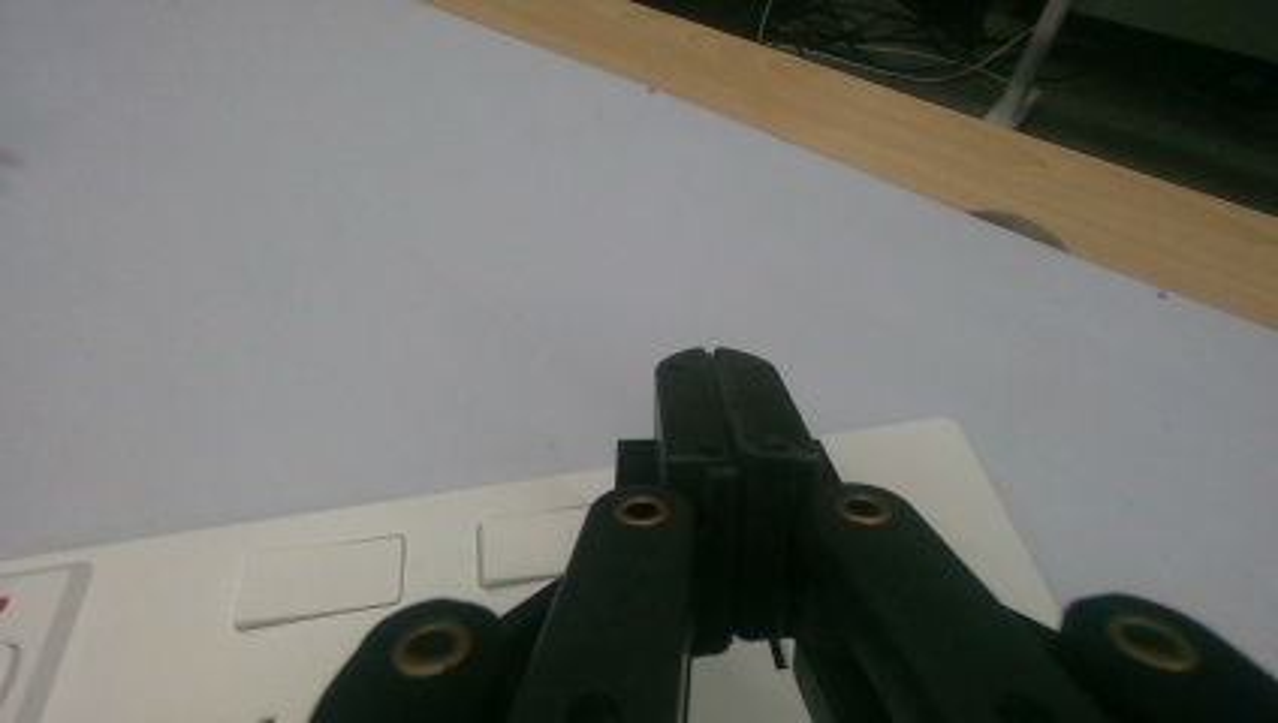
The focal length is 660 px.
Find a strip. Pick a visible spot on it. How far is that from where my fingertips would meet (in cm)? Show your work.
Where the fingertips would meet: pixel (690, 399), depth ≈ 11.2 cm
Strip: pixel (378, 579), depth ≈ 12.7 cm
Ahead = object depth − fingertip depth = 12.7 − 11.2 = 1.5 cm
Right of the fingertips ≈ -5.9 cm
Down from the fingertips ≈ 3.6 cm
Straight-line distance = √(ahead² + right² + down²) = √(1.5² + (-5.9)² + 3.6²) = 7.1 cm
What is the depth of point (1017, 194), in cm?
26.7
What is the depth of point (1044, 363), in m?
0.192
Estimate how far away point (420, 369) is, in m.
0.188
